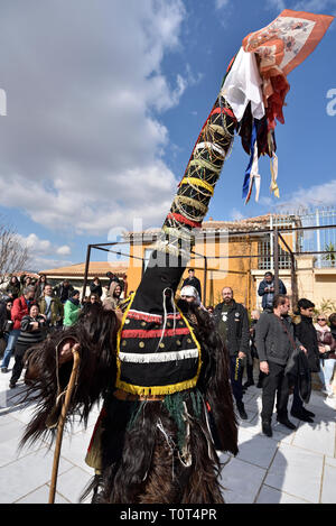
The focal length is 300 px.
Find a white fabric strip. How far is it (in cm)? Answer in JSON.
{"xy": [158, 356], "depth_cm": 167.8}
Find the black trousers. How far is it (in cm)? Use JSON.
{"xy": [273, 389], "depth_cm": 370.8}
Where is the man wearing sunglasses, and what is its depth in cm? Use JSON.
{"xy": [311, 353], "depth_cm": 448.0}
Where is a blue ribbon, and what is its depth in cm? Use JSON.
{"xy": [250, 163], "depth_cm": 193.5}
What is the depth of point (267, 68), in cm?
169.5
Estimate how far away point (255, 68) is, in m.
1.685
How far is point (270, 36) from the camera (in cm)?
161.5
